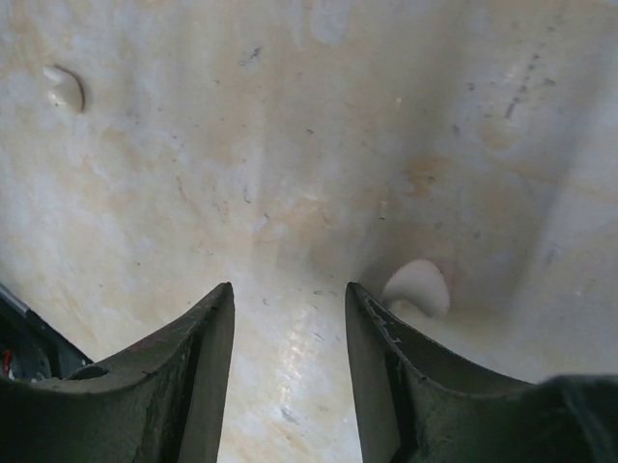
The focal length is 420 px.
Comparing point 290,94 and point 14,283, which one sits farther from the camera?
point 14,283

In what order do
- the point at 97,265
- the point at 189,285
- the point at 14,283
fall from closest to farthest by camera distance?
the point at 189,285, the point at 97,265, the point at 14,283

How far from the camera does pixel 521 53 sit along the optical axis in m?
0.103

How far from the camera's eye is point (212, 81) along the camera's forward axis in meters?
0.158

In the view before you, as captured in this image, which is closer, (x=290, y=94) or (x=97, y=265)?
(x=290, y=94)

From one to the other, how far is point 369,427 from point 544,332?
0.059 metres

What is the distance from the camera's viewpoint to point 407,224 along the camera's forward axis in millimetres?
133

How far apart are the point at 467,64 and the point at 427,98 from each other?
0.044 ft

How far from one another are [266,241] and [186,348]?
0.085 metres

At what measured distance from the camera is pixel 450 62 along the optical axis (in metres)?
0.112

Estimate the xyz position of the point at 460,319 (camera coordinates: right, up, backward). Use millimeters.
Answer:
(48, -28, -133)

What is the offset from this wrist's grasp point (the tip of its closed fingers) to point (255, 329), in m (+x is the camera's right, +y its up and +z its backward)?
(-0.018, -0.023, -0.041)

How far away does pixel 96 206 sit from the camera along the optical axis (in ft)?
0.762

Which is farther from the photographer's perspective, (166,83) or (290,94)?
(166,83)

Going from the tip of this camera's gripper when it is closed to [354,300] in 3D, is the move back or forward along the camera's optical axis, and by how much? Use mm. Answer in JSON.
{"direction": "back", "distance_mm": 25}

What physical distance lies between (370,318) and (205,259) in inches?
4.28

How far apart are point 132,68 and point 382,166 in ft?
0.401

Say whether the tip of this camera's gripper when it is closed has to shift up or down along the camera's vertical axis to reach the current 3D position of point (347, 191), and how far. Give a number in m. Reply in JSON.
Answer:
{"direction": "up", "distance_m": 0.035}

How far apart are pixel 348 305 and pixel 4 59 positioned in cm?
24.9

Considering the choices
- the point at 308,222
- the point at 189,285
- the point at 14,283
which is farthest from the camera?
the point at 14,283

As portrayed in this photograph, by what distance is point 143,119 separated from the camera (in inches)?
7.36

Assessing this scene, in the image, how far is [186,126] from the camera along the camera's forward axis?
0.568 feet

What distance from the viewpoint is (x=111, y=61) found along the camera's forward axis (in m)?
0.187

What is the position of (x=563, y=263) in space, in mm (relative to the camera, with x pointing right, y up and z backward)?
(68, -9, -112)

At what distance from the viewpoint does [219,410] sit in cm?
11.4

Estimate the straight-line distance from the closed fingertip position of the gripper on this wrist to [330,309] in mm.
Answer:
21

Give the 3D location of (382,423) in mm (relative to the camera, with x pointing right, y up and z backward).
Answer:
(15, -39, -83)
